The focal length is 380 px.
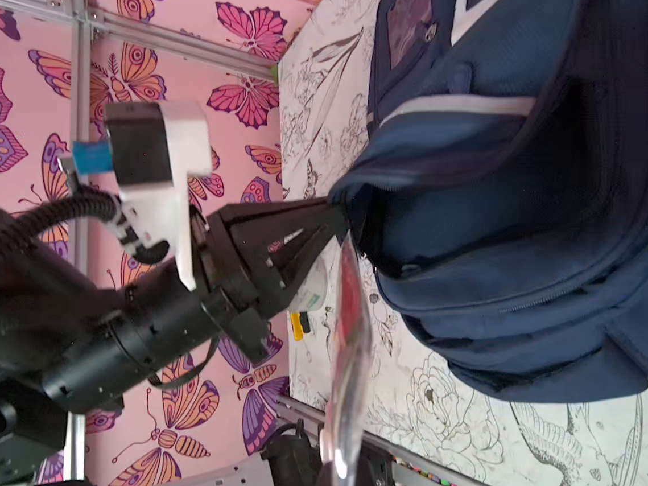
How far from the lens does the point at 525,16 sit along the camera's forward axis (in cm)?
20.0

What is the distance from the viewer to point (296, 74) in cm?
82.1

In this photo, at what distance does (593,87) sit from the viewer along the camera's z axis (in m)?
0.20

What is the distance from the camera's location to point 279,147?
3.185ft

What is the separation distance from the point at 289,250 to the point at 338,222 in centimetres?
4.0

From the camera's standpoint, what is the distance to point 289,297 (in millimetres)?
268

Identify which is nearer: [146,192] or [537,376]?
[146,192]

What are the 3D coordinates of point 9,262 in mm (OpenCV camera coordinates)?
(-148, 9, 189)

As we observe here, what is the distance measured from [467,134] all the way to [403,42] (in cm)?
25.2

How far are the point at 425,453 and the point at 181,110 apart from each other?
1.456 ft

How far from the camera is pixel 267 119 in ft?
3.17

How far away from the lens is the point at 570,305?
21.8 centimetres

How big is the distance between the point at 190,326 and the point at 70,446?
62.9cm

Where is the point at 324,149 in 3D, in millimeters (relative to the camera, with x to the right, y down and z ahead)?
(2, -158, 710)

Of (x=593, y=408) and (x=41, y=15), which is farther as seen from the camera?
(x=41, y=15)

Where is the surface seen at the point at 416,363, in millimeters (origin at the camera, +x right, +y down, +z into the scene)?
(117, 142, 473)

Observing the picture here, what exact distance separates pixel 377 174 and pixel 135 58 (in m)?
0.81

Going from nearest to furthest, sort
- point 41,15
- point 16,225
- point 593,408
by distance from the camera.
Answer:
point 16,225 → point 593,408 → point 41,15

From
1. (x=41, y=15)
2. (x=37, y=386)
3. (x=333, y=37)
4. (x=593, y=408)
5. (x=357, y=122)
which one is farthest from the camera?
(x=41, y=15)

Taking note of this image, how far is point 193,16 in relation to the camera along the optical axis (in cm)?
81.9

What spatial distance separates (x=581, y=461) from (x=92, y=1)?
100.5 centimetres

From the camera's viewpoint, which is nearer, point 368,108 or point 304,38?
point 368,108

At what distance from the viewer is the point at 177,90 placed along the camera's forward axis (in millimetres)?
871
